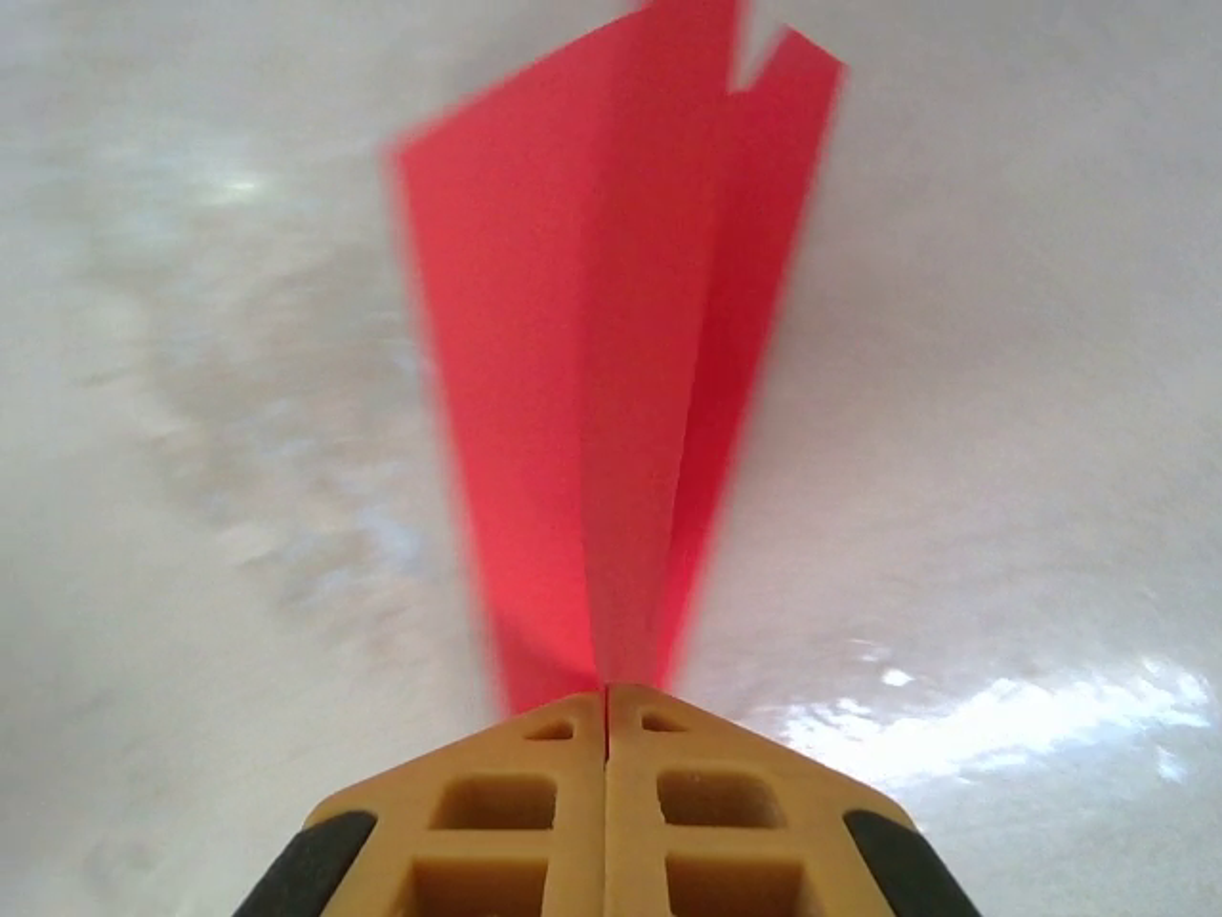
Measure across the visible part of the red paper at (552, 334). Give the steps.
True size ≈ 7.3 cm
Edge pixels: (424, 299), (748, 389)
Size in the image = √((748 − 424)² + (389 − 299)²) = 336 px
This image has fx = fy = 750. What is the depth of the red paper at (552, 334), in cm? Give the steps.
Depth = focal length × true size ÷ size in the image = 750 × 7.3 ÷ 336 = 16.3 cm
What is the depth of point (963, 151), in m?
0.129
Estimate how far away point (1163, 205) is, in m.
0.122
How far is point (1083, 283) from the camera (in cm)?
12.7
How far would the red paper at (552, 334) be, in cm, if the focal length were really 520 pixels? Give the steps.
Depth = focal length × true size ÷ size in the image = 520 × 7.3 ÷ 336 = 11.3 cm
